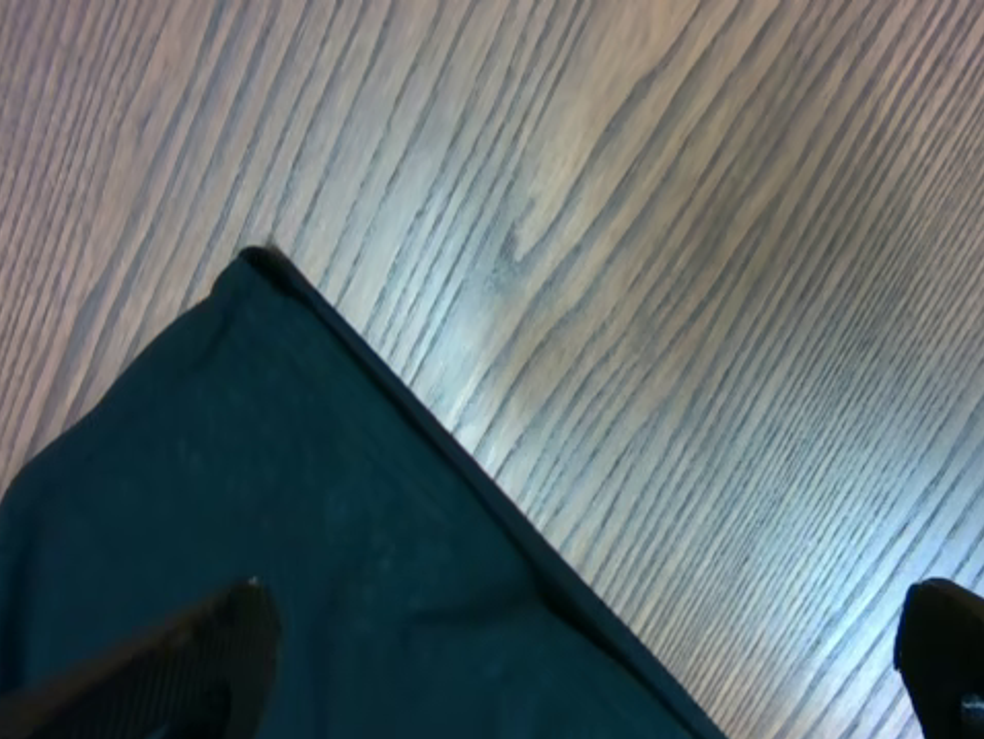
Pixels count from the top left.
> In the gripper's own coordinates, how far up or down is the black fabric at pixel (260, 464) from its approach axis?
5.6 centimetres down
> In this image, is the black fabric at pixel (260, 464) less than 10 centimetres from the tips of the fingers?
no
